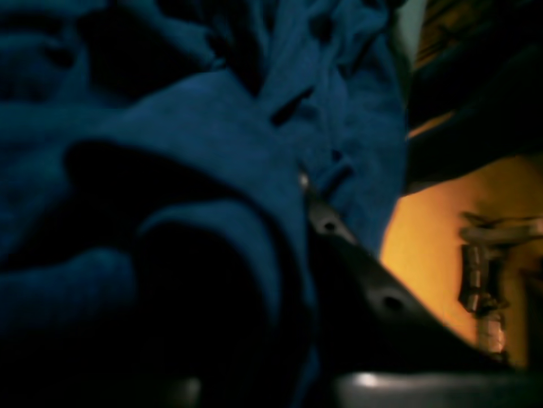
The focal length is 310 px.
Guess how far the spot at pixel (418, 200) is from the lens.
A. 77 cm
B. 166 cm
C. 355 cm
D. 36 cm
B
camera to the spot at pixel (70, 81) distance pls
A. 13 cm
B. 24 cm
A
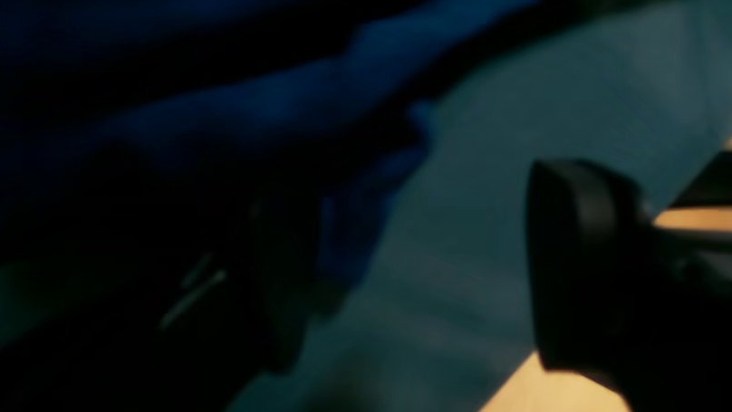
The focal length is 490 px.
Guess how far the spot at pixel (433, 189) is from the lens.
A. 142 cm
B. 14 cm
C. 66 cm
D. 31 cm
B
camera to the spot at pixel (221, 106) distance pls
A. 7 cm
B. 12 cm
B
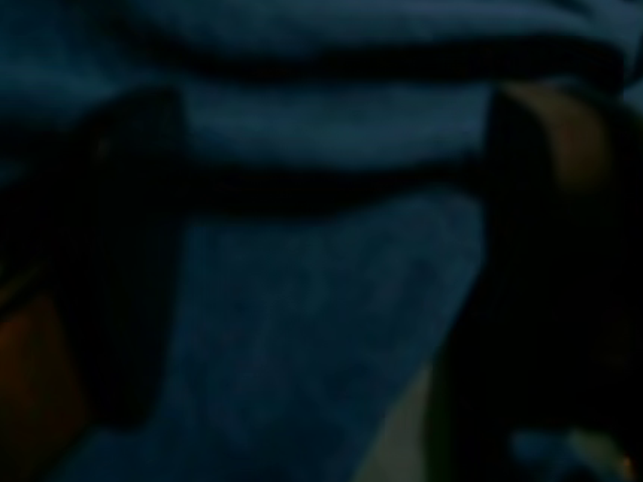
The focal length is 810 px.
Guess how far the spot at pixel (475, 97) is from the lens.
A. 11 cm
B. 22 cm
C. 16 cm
B
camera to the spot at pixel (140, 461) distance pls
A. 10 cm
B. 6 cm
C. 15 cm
C
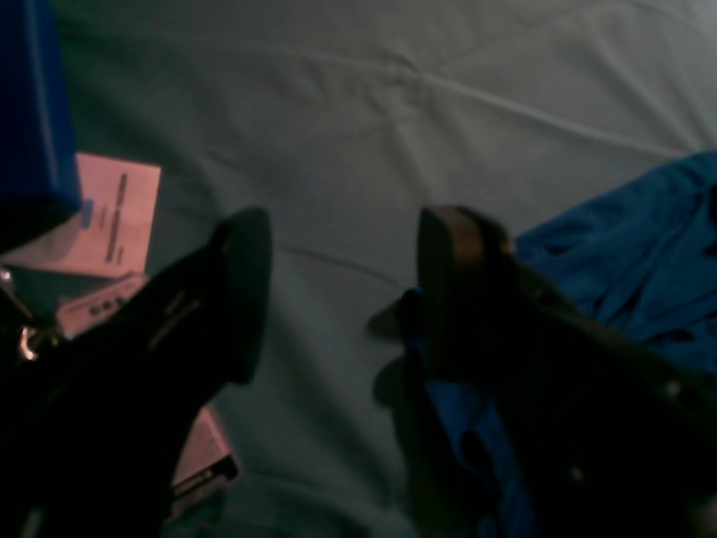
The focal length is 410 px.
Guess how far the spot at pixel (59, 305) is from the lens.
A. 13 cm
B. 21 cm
B
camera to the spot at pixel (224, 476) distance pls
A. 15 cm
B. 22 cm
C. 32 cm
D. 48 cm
B
